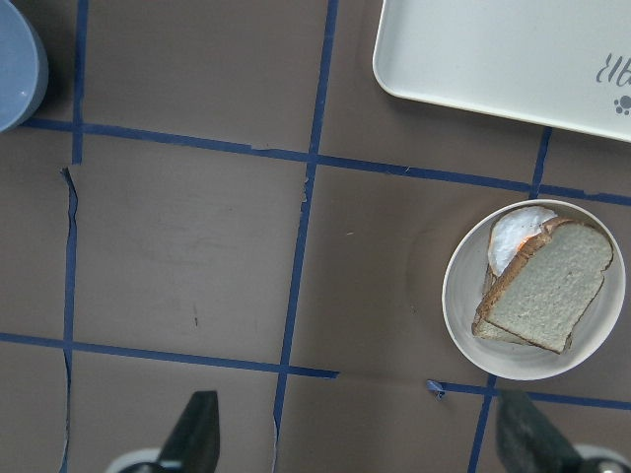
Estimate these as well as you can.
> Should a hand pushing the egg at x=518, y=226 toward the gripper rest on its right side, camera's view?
yes
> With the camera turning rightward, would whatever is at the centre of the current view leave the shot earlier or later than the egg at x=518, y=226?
earlier
